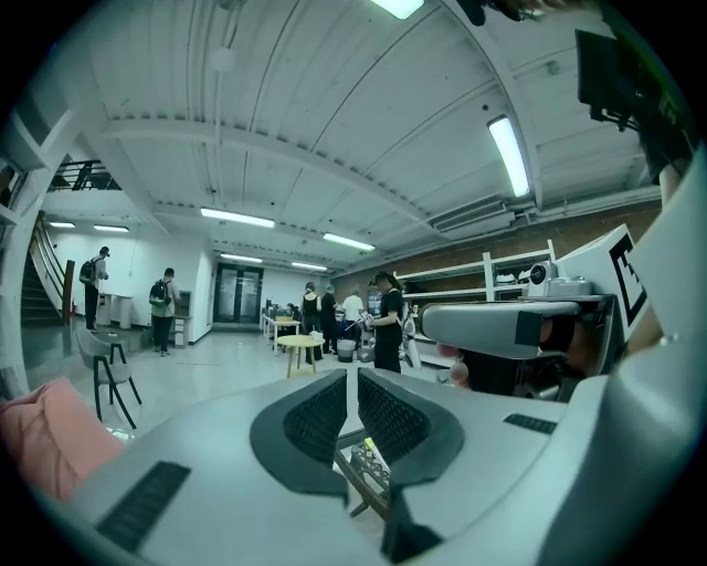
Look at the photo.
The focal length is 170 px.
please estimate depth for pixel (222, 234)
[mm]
Pixel (222, 234) sits about 3754 mm away.
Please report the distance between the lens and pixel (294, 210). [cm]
Around 293.3 cm.
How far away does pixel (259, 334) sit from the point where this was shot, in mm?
The camera is 5250 mm from pixel (259, 334).
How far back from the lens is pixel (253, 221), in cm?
Somewhere near 244.7 cm.
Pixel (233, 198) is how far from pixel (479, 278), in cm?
It's about 476.2 cm.
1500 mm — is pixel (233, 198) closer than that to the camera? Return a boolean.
False
